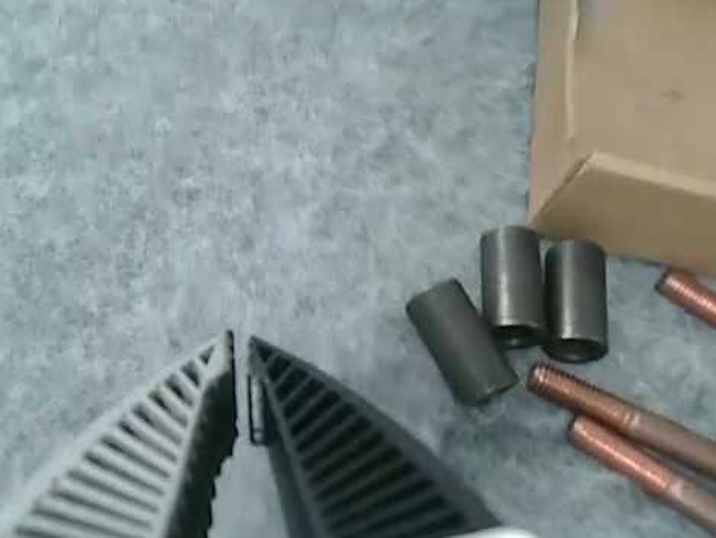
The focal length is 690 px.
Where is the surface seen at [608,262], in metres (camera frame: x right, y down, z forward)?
(0.077, -0.002, 0.222)

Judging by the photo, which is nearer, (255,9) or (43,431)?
(43,431)

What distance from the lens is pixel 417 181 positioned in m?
0.22

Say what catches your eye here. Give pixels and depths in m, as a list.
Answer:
- sleeves [512, 288]: 0.193 m
- bolts [638, 430]: 0.188 m
- box [623, 199]: 0.199 m

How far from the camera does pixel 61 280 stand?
18.4 centimetres

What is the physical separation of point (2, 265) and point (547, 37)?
0.19 m

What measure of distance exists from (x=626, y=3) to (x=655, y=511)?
19.0 centimetres

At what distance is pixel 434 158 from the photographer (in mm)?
228

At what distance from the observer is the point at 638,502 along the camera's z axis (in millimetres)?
193

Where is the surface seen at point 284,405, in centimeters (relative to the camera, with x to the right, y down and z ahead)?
(-1.2, 2.2, 11.3)

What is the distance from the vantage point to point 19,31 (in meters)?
0.22

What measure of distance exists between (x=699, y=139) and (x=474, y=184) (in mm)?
90

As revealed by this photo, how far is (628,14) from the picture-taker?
0.28 metres

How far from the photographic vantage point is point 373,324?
19.8 cm

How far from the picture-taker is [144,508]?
8.7cm

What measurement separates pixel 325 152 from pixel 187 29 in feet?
0.21
